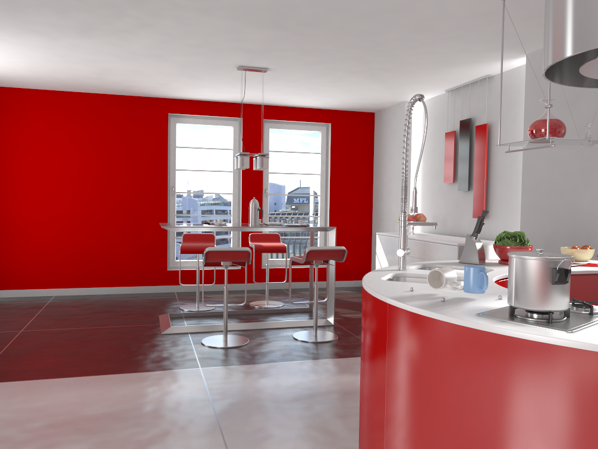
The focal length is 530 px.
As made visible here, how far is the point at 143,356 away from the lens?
4171 mm

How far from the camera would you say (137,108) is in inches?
272

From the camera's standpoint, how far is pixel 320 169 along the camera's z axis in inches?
306

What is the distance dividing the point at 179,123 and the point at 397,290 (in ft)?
18.6

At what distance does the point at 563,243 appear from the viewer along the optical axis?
14.1 feet

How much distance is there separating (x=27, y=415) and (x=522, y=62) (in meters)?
4.92

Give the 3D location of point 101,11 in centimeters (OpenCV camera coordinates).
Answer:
(-143, -155, 383)

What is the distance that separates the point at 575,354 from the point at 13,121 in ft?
22.5

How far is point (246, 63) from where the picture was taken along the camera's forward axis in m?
5.22

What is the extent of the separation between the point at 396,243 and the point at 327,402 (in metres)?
3.14

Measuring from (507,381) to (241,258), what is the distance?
3.15 meters

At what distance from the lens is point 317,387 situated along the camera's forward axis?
3534 millimetres

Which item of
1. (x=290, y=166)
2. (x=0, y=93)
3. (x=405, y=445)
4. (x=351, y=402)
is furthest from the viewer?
(x=290, y=166)

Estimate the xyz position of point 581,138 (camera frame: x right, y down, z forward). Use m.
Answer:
(2.21, -0.68, 4.13)

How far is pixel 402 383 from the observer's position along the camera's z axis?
1889mm

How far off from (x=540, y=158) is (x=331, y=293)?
2306 mm

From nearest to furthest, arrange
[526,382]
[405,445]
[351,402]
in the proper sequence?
1. [526,382]
2. [405,445]
3. [351,402]

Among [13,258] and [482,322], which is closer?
[482,322]

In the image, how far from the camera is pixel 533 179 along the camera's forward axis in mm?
4644

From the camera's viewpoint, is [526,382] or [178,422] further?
[178,422]

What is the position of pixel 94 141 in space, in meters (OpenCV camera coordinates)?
(-2.63, -1.07, 6.79)

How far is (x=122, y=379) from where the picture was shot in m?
3.62

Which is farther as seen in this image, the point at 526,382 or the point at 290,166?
the point at 290,166
